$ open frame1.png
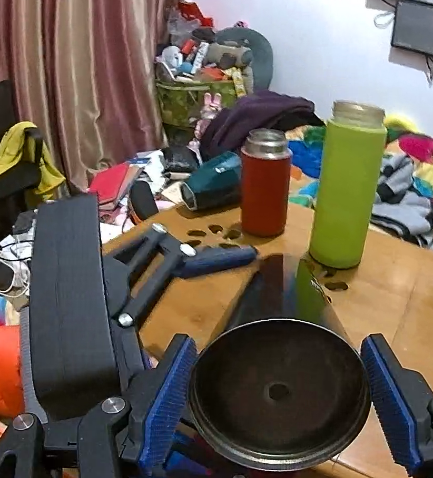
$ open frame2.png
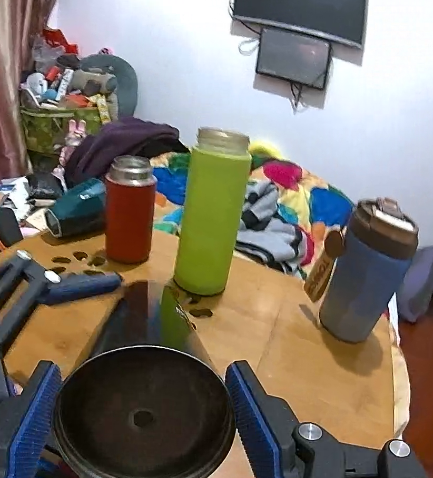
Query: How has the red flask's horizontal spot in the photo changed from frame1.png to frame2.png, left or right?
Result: left
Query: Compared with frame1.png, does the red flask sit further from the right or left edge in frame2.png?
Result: right
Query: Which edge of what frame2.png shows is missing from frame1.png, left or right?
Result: right
